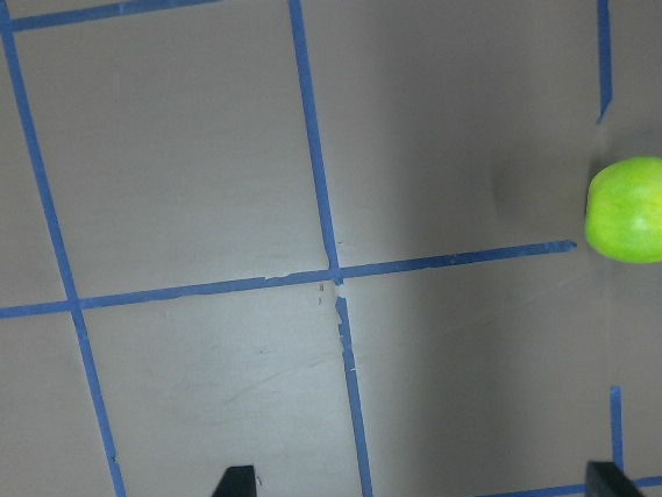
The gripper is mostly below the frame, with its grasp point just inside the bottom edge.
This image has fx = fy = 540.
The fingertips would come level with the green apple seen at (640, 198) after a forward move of 24 cm.
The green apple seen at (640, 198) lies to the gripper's right.
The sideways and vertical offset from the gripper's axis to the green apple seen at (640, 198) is 18 cm right and 9 cm up.
